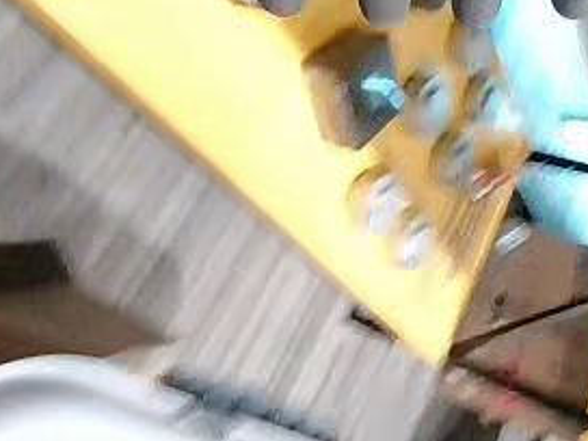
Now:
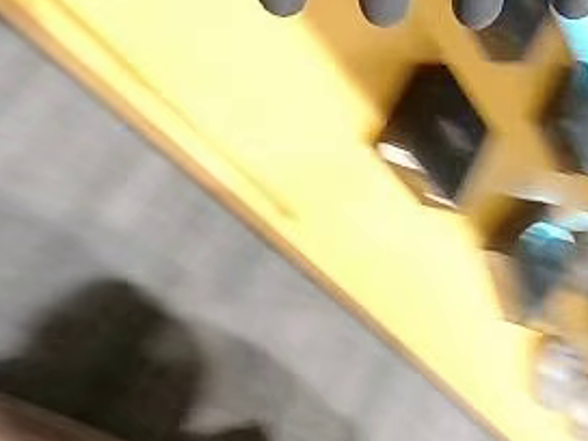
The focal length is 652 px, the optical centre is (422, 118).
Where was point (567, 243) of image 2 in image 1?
[396, 73]
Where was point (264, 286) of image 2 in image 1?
[55, 96]
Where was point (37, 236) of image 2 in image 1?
out of view
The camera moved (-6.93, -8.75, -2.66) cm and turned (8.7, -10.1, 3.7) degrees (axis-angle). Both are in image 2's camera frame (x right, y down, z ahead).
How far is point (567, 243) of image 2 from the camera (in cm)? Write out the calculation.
Match in image 1: (396, 73)
Lens distortion: small
Corrected for the turn = (396, 73) rotated by (-8.7, 10.1, -3.7) degrees = (512, 170)
Disparity in y = 170 − 243 = -73 px
Pixels from centre = 170 − 118 = 52 px
Depth = (focal length × move down − pixels from centre × move ahead) ÷ disparity = (652 × (-8.75) − 52 × (-2.66)) ÷ (-73) = (-5705 − (-138.32)) ÷ (-73) = -5566.68 ÷ (-73) = 76.3 cm
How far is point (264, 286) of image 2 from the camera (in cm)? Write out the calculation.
Match in image 1: (55, 96)
Lens distortion: small
Corrected for the turn = (55, 96) rotated by (-8.7, 10.1, -3.7) degrees = (194, 212)
Disparity in y = 212 − 286 = -74 px
Pixels from centre = 212 − 118 = 94 px
Depth = (focal length × move down − pixels from centre × move ahead) ÷ disparity = (652 × (-8.75) − 94 × (-2.66)) ÷ (-74) = (-5705 − (-250.04)) ÷ (-74) = -5454.96 ÷ (-74) = 73.7 cm
